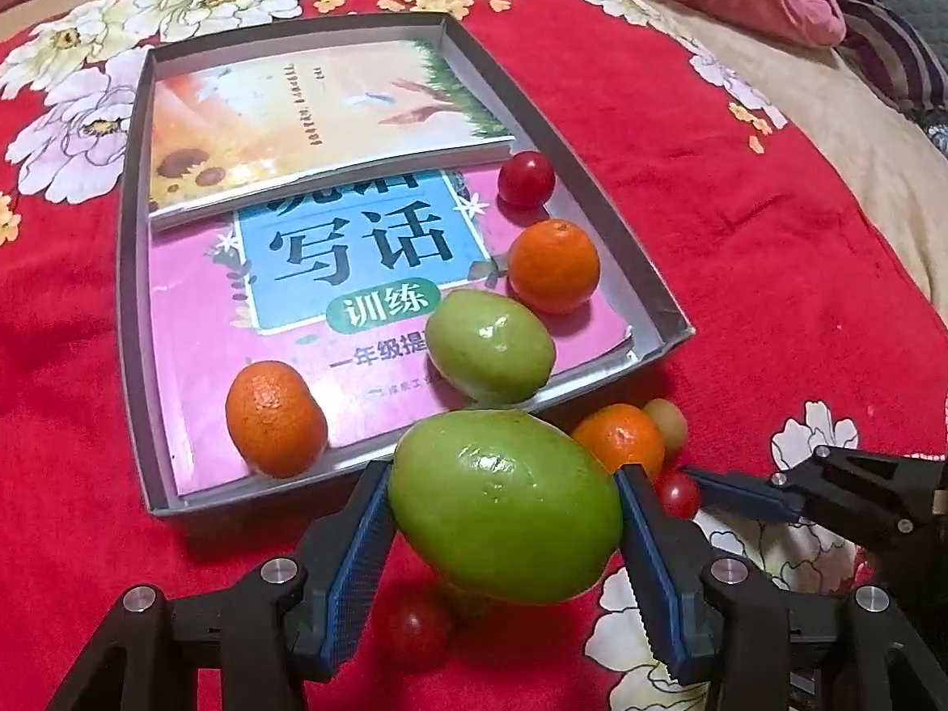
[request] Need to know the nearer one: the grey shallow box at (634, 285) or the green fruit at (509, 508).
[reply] green fruit
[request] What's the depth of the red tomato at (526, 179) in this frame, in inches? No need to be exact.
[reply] 10
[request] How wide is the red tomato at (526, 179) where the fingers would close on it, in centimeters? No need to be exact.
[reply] 3
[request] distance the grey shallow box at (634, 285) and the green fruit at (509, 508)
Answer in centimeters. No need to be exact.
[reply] 17
